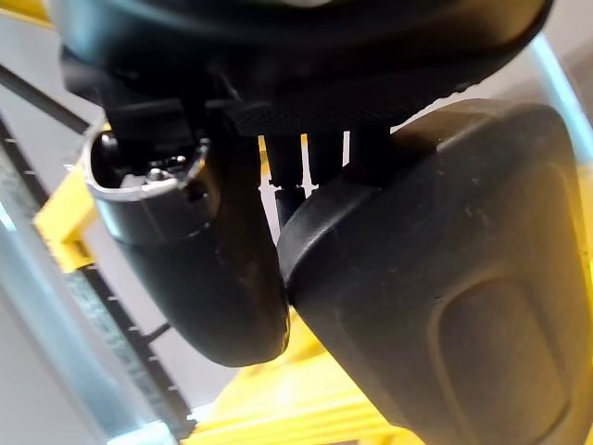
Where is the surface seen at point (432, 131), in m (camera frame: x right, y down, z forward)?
(0.038, -0.028, 0.079)

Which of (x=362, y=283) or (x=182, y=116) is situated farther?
(x=362, y=283)

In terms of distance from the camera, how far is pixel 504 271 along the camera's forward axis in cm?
8.6

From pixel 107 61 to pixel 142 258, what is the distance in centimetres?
3.8

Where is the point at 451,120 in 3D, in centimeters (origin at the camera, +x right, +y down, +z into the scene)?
(4.4, -3.1, 7.8)

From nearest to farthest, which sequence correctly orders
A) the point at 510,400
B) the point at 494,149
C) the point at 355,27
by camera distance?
1. the point at 355,27
2. the point at 494,149
3. the point at 510,400

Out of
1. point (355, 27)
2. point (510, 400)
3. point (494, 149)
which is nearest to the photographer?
point (355, 27)

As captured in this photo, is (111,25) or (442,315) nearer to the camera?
(111,25)

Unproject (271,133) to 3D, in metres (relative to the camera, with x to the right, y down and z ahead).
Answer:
(-0.005, -0.021, 0.061)

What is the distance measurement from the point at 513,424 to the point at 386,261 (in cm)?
9.6

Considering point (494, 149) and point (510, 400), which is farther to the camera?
point (510, 400)

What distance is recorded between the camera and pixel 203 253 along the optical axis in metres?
0.061

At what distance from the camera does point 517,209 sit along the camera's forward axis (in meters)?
0.077

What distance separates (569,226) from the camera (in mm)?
86

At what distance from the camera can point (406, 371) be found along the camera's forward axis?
0.321ft

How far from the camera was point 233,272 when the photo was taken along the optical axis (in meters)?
0.066

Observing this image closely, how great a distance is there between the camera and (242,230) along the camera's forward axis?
6.3 cm

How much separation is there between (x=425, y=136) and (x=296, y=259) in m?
0.051

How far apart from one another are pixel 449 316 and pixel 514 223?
0.034 meters

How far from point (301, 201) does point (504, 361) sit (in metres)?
0.099

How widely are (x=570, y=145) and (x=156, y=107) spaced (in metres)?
0.113

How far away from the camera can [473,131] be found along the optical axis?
0.239 feet

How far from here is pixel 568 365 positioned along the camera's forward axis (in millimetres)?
105
